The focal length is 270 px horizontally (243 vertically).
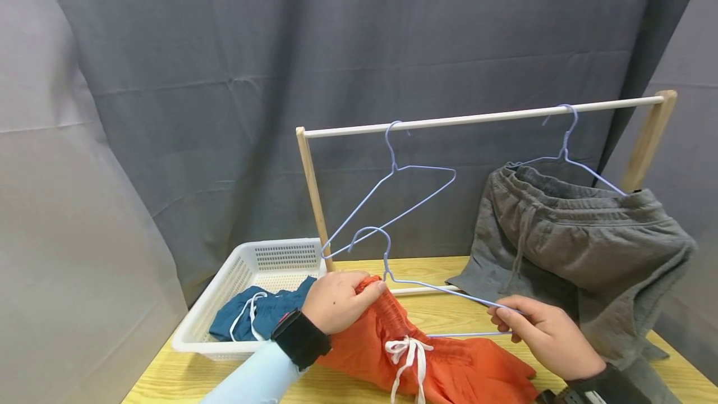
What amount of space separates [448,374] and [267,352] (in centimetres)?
29.4

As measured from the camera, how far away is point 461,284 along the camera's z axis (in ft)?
2.096

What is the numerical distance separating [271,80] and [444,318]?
0.693 metres

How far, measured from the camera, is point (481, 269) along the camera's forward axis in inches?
27.56

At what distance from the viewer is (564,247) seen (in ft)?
1.555

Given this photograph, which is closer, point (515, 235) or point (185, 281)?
point (515, 235)

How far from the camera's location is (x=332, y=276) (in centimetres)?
40.3

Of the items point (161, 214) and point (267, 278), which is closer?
point (161, 214)

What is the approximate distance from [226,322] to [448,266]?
55.9 cm

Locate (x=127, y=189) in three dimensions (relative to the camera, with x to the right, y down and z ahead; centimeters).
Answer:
(-39.8, -2.3, 49.2)

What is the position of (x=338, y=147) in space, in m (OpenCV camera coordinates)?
(-0.029, -0.154, 0.715)

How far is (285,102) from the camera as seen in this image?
2.087 ft

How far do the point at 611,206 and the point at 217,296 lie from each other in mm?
762

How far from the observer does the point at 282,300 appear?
55.5 cm

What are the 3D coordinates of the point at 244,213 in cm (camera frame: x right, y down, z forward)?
(-29.5, 3.9, 77.1)

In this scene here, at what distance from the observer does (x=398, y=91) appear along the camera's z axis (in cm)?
61.5

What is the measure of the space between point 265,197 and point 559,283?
28.74 inches

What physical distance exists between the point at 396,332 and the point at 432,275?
35.6cm

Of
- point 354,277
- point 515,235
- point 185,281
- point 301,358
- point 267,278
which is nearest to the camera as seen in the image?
point 301,358

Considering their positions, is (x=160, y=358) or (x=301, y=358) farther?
(x=160, y=358)

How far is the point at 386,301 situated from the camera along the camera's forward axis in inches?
15.99

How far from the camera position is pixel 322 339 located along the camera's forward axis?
0.353 m

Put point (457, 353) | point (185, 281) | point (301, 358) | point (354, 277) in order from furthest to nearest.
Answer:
1. point (185, 281)
2. point (457, 353)
3. point (354, 277)
4. point (301, 358)
